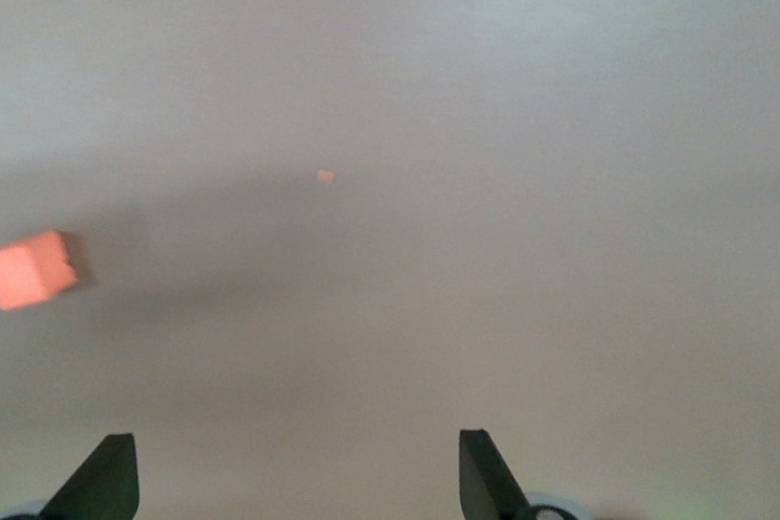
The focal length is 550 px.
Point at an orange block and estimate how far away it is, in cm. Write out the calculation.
Pixel: (27, 271)
Edge pixels: (17, 243), (39, 302)
Size in the image = √((39 − 17)² + (302 − 243)²) = 63 px
Actual size ≈ 7.0 cm
Depth = focal length × actual size ÷ size in the image = 550 × 7.0 ÷ 63 = 61.1 cm
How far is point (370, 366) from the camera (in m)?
0.64
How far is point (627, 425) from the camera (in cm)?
63.2
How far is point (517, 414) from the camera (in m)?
0.64
